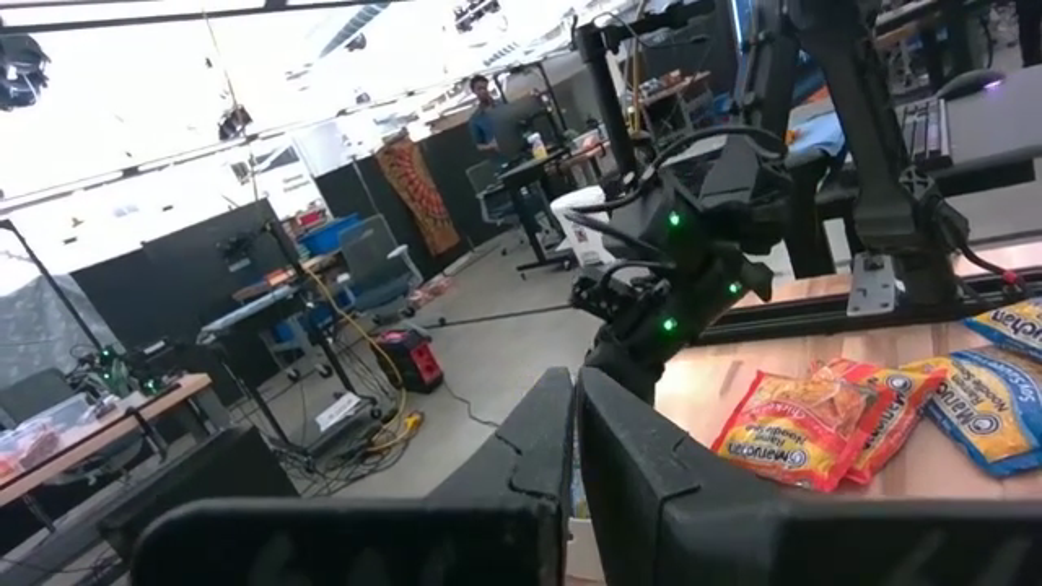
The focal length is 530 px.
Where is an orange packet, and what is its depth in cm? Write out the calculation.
Position in the image: (801, 424)
Edges: (749, 388), (856, 456)
Span in pixels = sqrt((856 - 749)**2 + (456 - 388)**2) = 127 px
True span ~ 12.5 cm
Distance from the camera = focal length * true span / span in pixels = 530 * 12.5 / 127 = 52.2 cm
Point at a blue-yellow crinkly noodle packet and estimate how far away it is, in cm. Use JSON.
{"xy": [985, 404], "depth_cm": 44.2}
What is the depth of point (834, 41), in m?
0.494
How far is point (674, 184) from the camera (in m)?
0.413
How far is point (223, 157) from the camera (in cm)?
430.4
